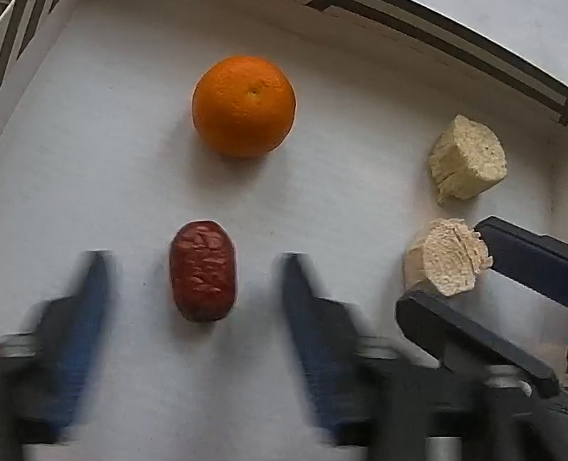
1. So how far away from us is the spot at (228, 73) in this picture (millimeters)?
121
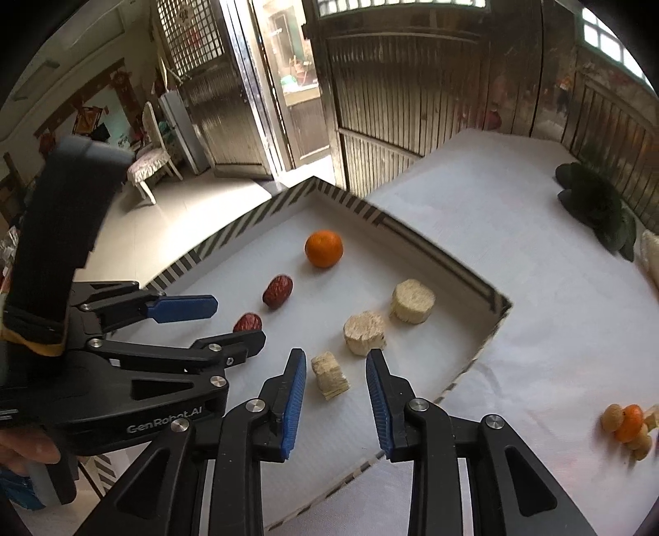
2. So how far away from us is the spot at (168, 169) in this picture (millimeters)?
2183
